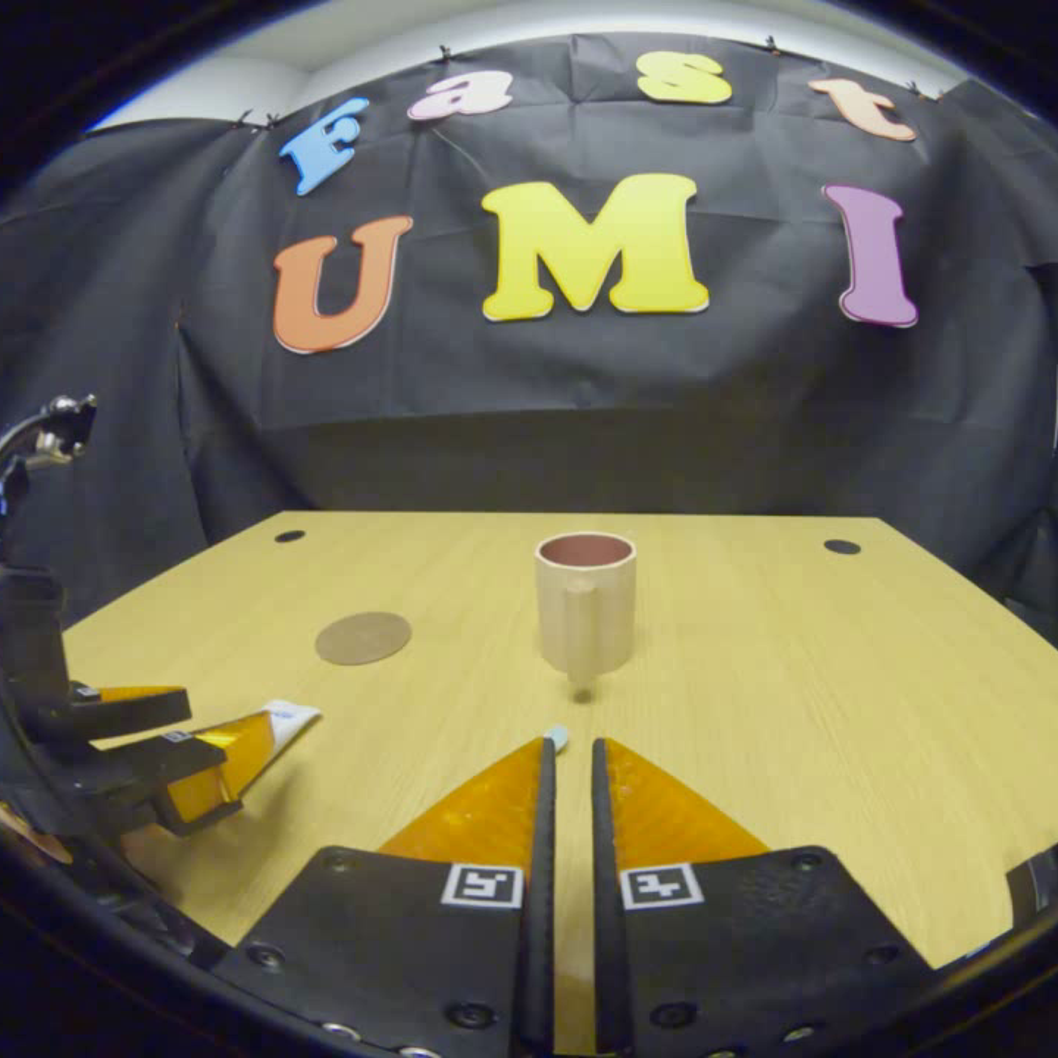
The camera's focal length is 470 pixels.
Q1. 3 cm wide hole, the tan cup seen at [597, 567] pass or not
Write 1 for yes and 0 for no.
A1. 0

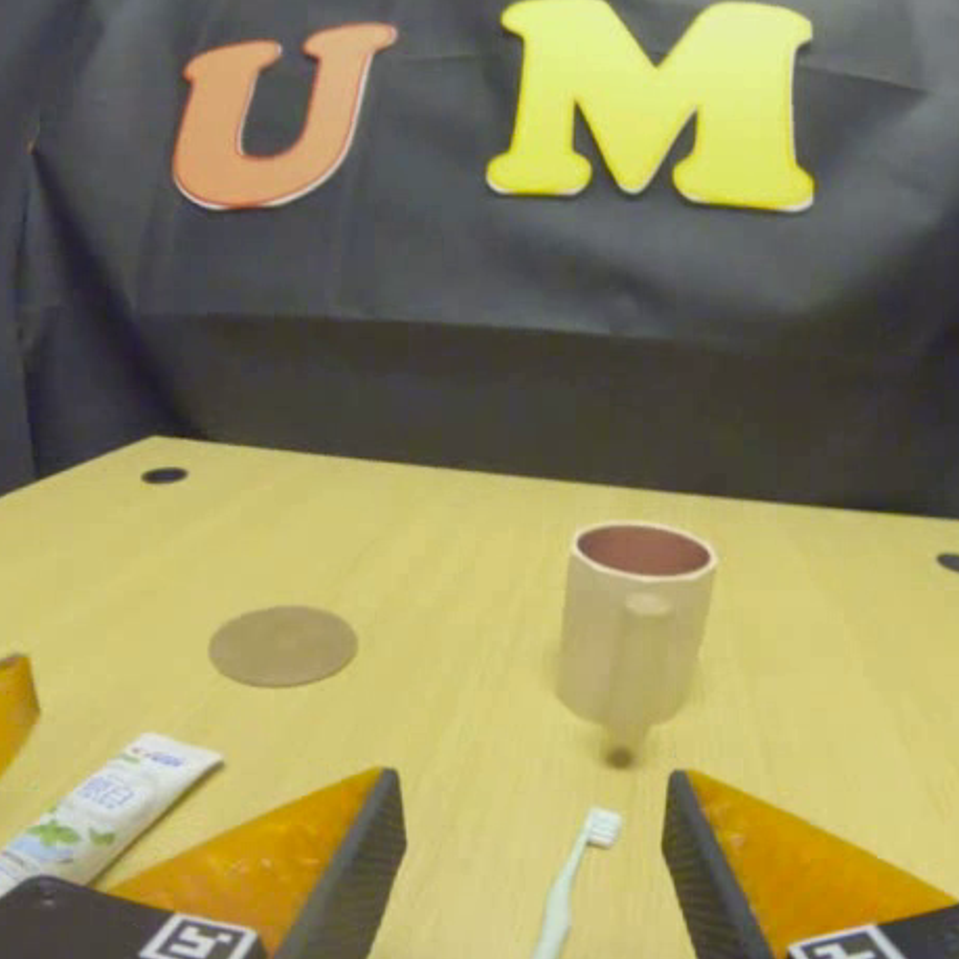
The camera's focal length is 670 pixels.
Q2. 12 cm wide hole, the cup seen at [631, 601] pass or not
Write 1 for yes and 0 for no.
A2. 1

